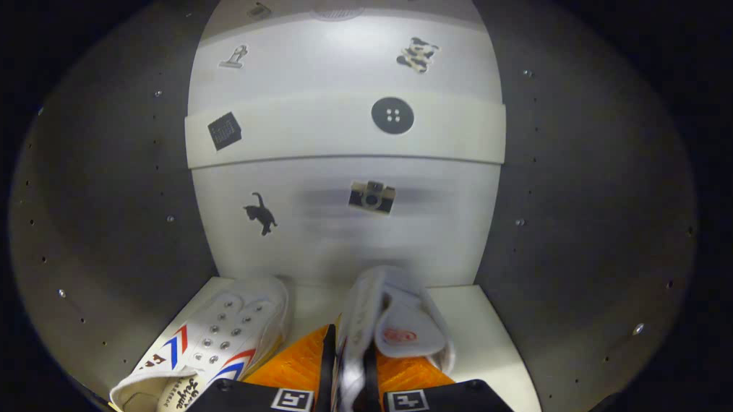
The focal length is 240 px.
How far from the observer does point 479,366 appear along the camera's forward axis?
0.424 feet

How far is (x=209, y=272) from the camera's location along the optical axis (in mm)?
245

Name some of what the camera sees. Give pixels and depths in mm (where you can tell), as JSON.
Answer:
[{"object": "bottom shelf", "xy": [495, 348], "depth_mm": 146}, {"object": "white canvas shoe", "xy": [394, 312]}, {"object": "open shoe cabinet", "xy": [104, 204]}]

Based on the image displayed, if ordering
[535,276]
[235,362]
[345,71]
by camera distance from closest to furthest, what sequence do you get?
[235,362], [535,276], [345,71]

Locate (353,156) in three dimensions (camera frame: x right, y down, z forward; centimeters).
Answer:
(-1.2, -5.3, 21.7)

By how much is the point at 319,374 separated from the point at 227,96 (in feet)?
0.923

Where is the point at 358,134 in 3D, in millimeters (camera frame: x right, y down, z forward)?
(-7, -76, 211)

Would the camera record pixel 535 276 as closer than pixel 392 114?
Yes

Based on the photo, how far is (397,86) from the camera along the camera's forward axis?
19.6 centimetres

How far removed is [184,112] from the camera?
0.630 ft

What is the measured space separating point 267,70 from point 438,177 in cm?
21.3

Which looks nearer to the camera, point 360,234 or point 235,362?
point 235,362

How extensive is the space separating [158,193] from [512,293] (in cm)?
36.1

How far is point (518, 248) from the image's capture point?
0.591ft

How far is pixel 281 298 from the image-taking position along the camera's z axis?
7.80 inches

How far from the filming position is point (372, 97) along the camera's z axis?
0.200 metres

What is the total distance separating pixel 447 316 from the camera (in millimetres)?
198

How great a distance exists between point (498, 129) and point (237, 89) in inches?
10.58
